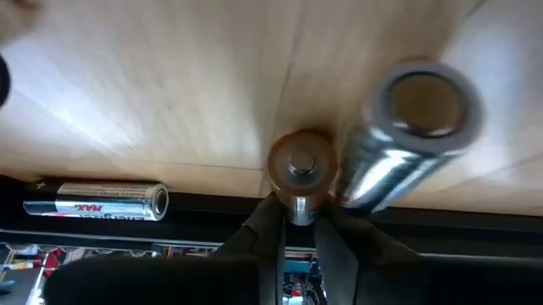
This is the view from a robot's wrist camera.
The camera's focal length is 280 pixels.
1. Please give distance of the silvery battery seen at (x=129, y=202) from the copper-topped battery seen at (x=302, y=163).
2.7 inches
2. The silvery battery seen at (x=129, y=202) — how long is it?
2.0 inches
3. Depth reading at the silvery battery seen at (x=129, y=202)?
3.8 inches
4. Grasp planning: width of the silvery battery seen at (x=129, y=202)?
0.5 inches
